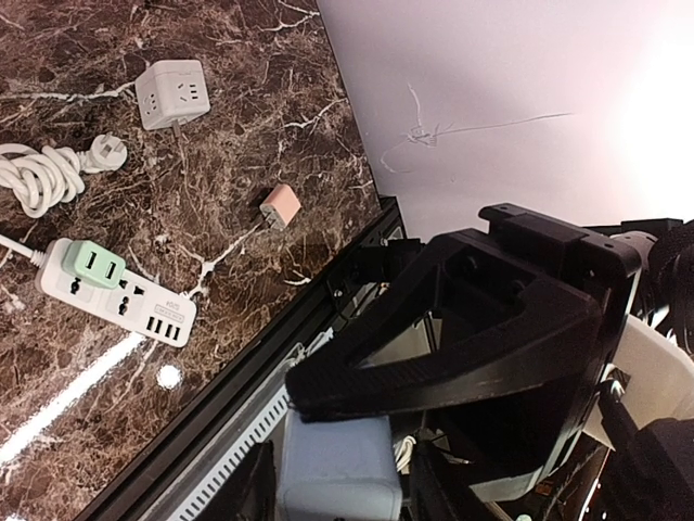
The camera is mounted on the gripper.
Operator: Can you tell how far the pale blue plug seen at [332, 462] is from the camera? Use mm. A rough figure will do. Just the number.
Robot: 70
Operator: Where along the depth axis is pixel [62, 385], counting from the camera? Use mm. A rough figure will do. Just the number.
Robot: 258
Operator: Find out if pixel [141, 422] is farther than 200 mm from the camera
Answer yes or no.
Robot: yes
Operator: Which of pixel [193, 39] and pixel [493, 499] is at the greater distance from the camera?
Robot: pixel [193, 39]
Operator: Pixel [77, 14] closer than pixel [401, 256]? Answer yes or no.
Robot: yes
